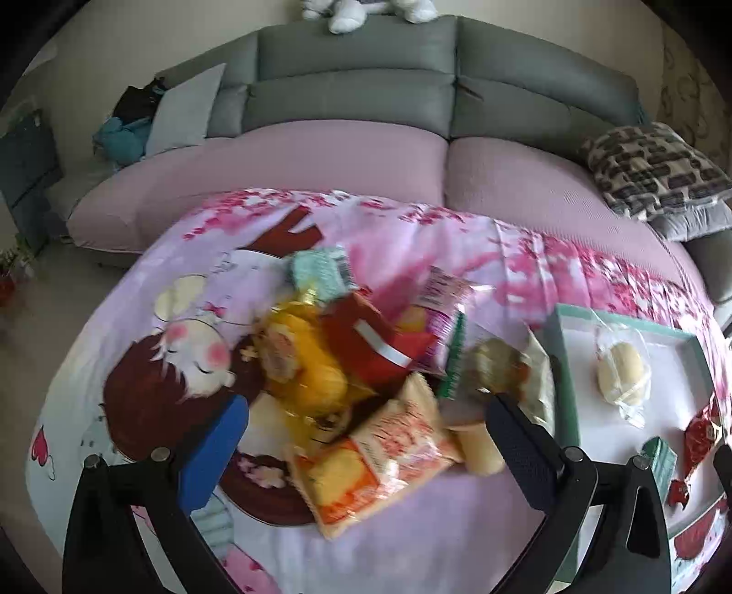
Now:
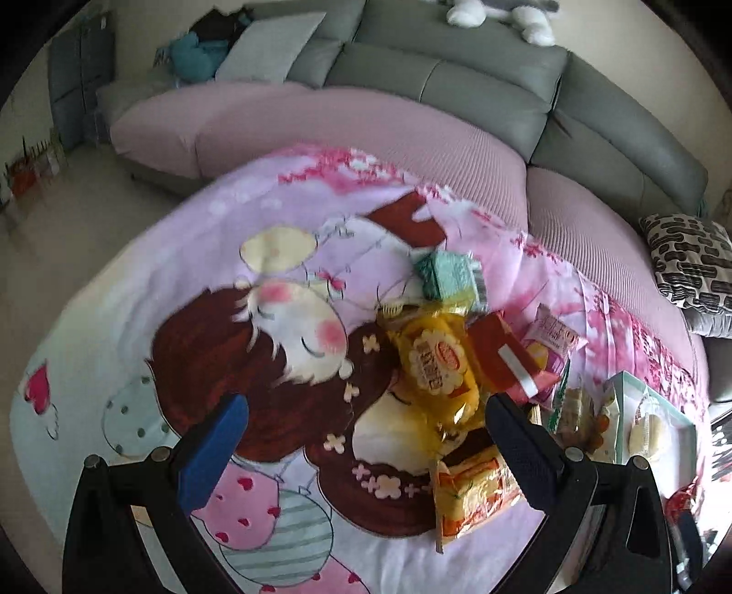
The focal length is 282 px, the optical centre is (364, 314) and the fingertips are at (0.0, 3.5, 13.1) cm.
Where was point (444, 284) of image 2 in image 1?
[300, 281]
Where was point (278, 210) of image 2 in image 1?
[181, 265]
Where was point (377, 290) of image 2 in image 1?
[252, 306]
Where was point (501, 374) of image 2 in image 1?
[357, 350]
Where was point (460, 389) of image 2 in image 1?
[302, 372]
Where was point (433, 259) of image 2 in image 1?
[293, 262]
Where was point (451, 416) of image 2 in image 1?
[303, 401]
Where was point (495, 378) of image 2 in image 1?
[350, 356]
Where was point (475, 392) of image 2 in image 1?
[321, 373]
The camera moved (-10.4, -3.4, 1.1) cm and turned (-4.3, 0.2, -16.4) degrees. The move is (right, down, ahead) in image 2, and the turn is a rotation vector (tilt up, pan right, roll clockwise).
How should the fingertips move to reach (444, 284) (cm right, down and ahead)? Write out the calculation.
Match in image 1: (300, 281)
Lens distortion: small
Without the rotation = (300, 281) rotated by (4.3, -0.2, 16.4) degrees = (313, 242)
Parallax in x = 313 − 444 = -131 px
Pixels from centre = 313 − 364 = -51 px
Depth = (focal length × move right − pixels from centre × move ahead) ÷ parallax = (282 × (-10.4) − (-51) × 1.1) ÷ (-131) = (-2932.8 − (-56.1)) ÷ (-131) = -2876.7 ÷ (-131) = 22.0 cm
Right of the camera ≈ 6.4 cm
Down from the camera ≈ -2.4 cm
Offset = (right, down, depth) − fingertips = (6.4, -2.4, 22.0) − (0.0, 3.5, 13.1) = (6.4, -5.9, 8.9) cm
Between the fingers? no
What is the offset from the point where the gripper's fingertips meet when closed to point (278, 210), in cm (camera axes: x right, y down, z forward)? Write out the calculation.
Match in image 1: (181, 265)
Lens distortion: too large to triangulate
Depth ≈ 26.1 cm
Right of the camera ≈ -8.7 cm
Down from the camera ≈ -10.5 cm
Offset = (right, down, depth) − fingertips = (-8.7, -10.5, 26.1) − (0.0, 3.5, 13.1) = (-8.7, -14.0, 13.0) cm
Between the fingers? no
